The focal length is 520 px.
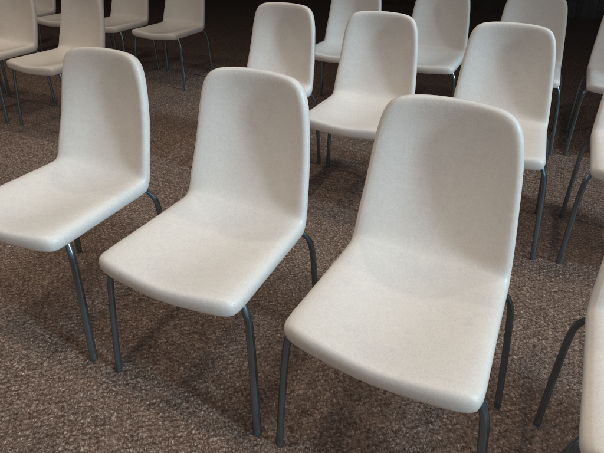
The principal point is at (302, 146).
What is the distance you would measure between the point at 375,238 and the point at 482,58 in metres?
1.33

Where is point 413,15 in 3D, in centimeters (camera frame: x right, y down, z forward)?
(80, -94, 370)

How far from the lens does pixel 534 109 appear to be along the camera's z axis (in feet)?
7.73

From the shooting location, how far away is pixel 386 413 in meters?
1.51

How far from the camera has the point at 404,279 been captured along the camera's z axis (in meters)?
1.36

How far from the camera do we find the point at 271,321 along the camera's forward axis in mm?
1848

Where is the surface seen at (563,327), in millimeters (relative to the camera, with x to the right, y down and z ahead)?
(925, 641, 1832)

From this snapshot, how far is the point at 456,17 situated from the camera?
3600 millimetres

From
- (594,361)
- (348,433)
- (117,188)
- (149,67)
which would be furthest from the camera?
(149,67)

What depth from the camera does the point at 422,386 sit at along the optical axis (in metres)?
1.03

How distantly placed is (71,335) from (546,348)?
5.31 feet

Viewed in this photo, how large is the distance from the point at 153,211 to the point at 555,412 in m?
1.85

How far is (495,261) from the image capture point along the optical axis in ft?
4.38

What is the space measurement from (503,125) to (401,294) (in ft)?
1.61

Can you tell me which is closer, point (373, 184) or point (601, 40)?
point (373, 184)

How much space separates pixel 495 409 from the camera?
5.00 feet

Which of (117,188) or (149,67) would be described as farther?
(149,67)

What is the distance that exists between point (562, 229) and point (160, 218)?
1.85 m

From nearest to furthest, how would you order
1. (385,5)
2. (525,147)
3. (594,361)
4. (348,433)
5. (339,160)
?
(594,361) < (348,433) < (525,147) < (339,160) < (385,5)

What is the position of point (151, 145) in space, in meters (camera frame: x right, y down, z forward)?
(-0.96, -0.01, 3.28)

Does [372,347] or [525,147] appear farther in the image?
[525,147]

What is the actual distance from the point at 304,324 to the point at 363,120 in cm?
139

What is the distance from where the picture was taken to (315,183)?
2.82 m
